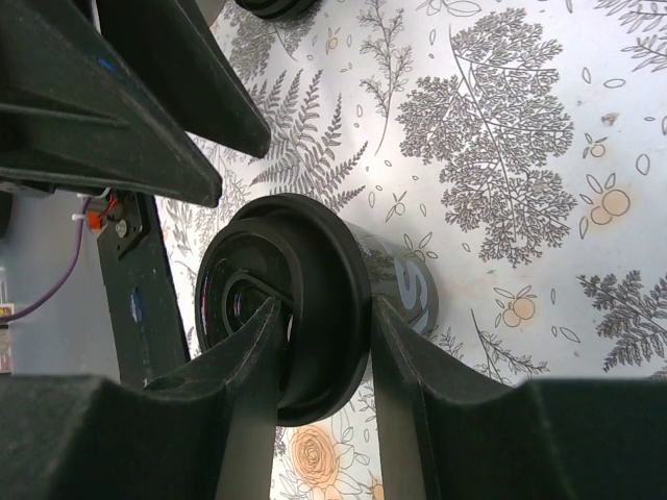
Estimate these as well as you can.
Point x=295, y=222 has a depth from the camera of 148 mm.
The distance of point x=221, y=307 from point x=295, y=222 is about 52 mm.
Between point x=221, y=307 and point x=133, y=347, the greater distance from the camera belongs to point x=133, y=347.
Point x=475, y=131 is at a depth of 214 mm.
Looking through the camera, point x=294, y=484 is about 275 mm away.
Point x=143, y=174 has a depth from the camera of 140 mm.
